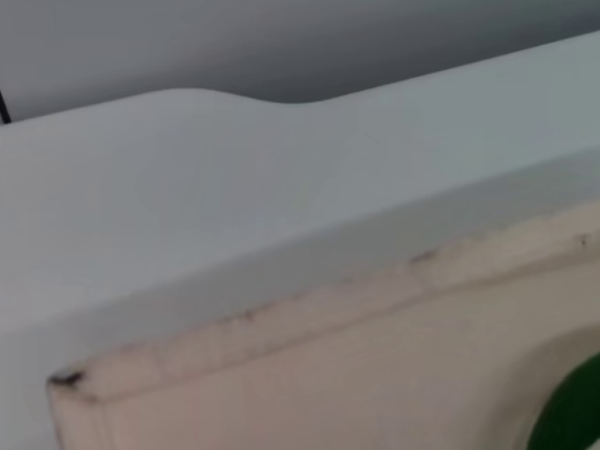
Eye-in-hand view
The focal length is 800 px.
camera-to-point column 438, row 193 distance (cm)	30.1
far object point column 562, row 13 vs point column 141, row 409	point column 562, row 13
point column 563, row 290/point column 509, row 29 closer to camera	point column 563, row 290
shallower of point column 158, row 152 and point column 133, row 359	point column 133, row 359
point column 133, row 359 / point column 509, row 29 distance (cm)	25.4
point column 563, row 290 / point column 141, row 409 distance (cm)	12.0
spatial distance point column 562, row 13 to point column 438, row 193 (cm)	13.9
